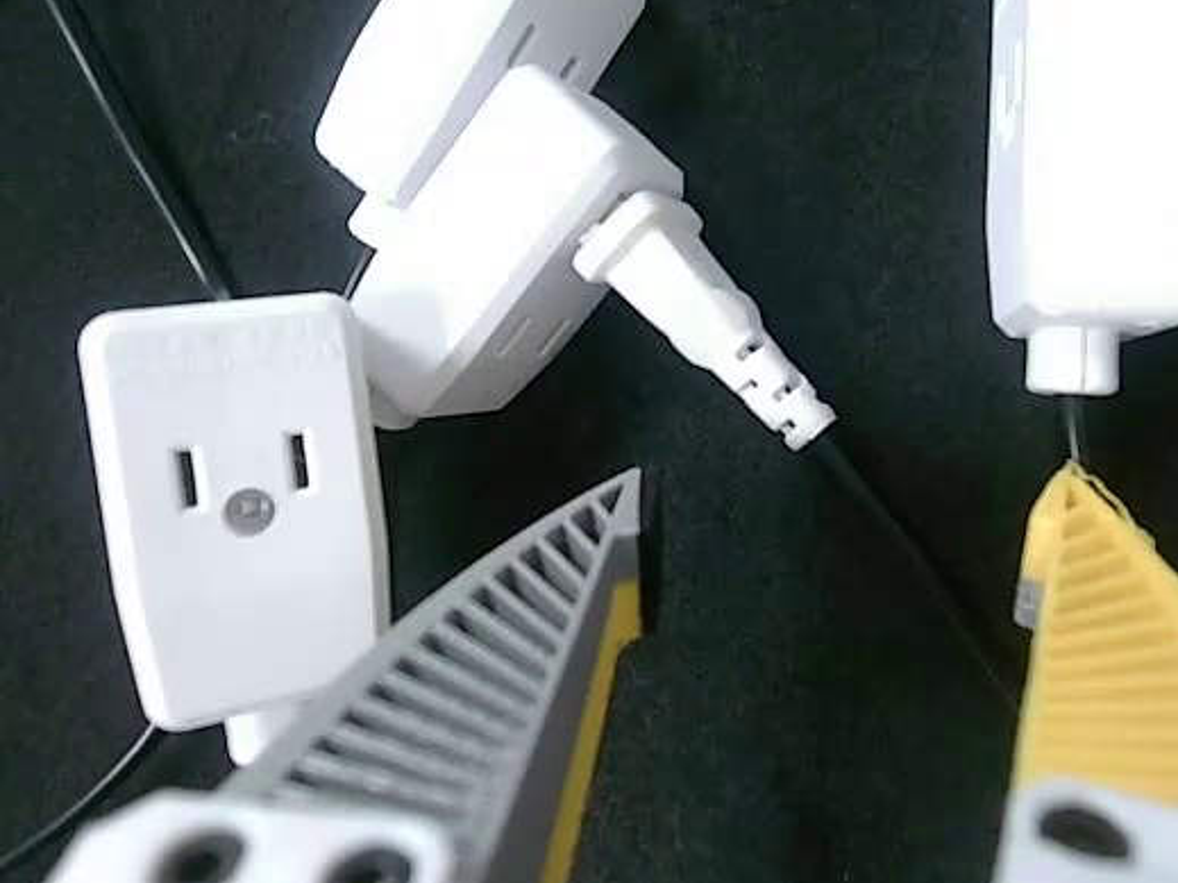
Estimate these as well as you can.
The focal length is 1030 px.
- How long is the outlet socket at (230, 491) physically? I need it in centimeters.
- approx. 4.7 centimeters
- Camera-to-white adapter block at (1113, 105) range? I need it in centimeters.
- approx. 10.6 centimeters
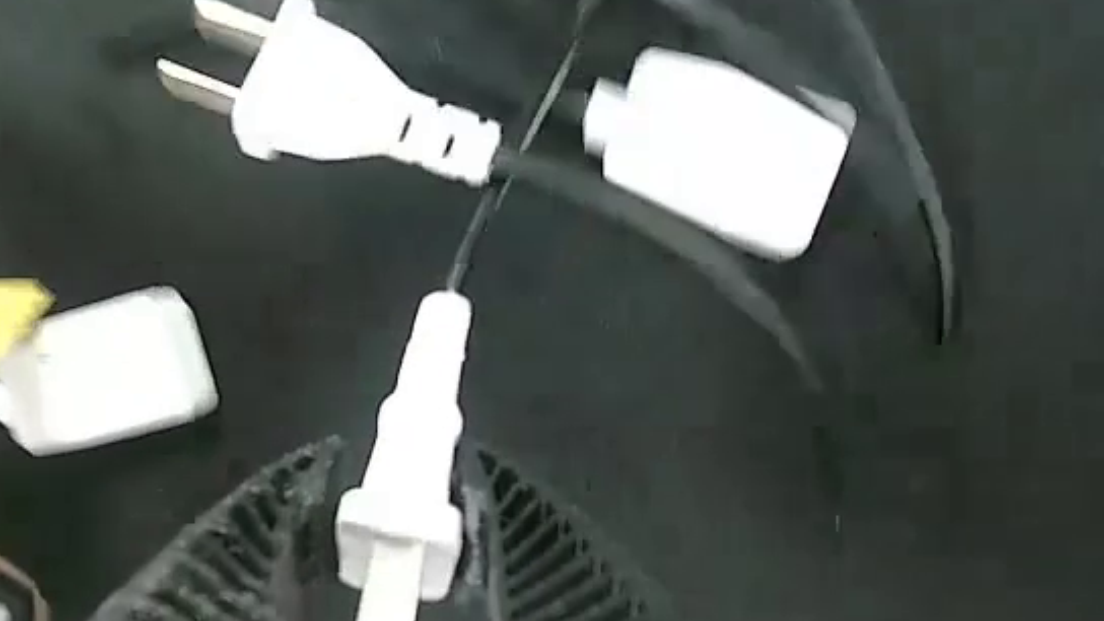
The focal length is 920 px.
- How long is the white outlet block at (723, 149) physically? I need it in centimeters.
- approx. 5.9 centimeters
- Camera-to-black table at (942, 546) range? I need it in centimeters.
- approx. 22.9 centimeters
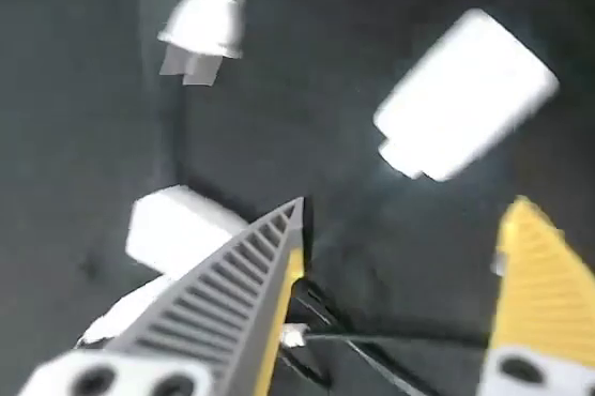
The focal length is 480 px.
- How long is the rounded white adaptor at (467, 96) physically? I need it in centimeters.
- approx. 6.2 centimeters
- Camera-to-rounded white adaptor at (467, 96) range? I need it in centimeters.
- approx. 15.9 centimeters
